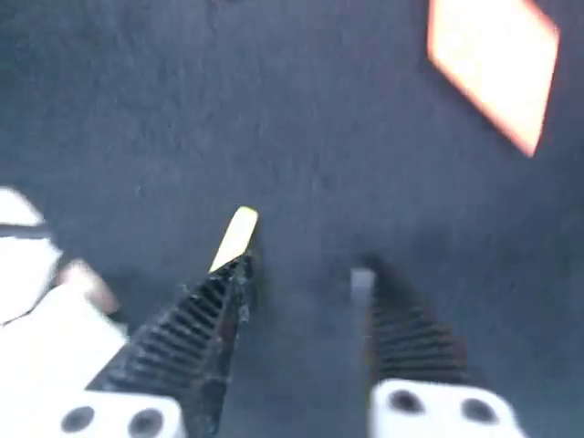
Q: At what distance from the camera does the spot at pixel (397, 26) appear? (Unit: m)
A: 0.129 m.
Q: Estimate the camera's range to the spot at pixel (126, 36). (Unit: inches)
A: 5.3 in.
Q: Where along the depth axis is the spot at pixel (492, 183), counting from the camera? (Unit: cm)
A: 15.2 cm.
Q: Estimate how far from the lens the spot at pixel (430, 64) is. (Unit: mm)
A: 134 mm.
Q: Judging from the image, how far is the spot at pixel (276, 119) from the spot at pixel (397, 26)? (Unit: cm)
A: 4.8 cm.
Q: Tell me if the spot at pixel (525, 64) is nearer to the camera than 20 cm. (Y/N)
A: Y.
